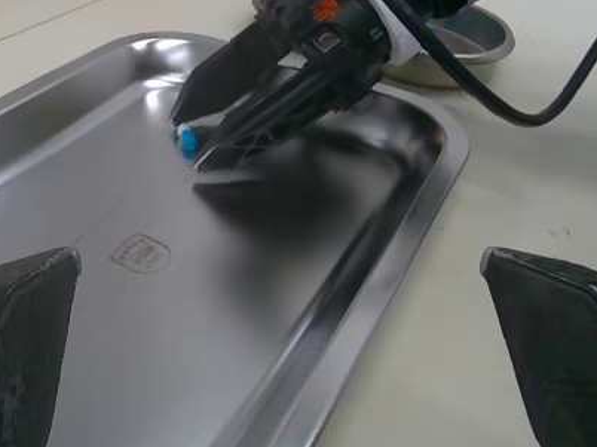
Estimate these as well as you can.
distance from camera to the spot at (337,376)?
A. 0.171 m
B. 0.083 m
A. 0.171 m
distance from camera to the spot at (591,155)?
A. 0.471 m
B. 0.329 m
B. 0.329 m
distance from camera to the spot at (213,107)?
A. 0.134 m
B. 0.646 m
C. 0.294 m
C. 0.294 m
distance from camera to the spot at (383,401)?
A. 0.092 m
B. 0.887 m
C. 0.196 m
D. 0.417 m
C. 0.196 m
